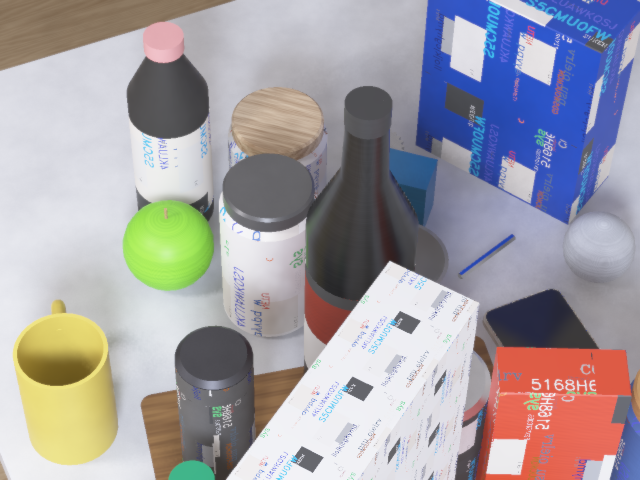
Which is nearer to the camera, would you say: point (154, 220) or the can at (215, 397)?
Answer: The can at (215, 397)
Estimate how far the mug at (72, 409) lies from point (470, 403) in the physical scene. (in cm)
Answer: About 28cm
Estimate how far from the lens the mug at (72, 409) is. (in cm)
Answer: About 118cm
What's the range from the camera to the bottle at (170, 124) (cm)?
Answer: About 128cm
Please tell me the depth of point (213, 29) as seen from the camera. (in cm)
Answer: About 153cm
Tell me the distance between the camera and point (614, 230). (in cm)
Answer: About 132cm
